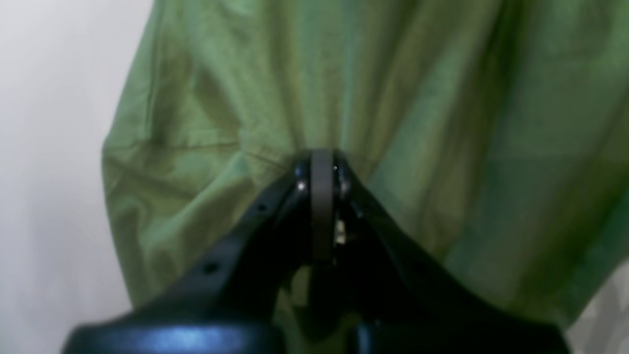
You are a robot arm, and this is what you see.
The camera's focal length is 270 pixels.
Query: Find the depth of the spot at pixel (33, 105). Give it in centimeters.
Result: 13.3 centimeters
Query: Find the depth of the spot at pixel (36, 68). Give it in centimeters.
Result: 13.3 centimeters
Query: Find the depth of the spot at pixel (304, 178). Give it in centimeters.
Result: 10.0 centimeters
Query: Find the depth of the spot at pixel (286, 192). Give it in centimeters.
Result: 9.3 centimeters
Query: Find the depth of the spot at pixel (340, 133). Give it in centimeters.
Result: 11.9 centimeters
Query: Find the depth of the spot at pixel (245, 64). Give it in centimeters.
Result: 12.0 centimeters
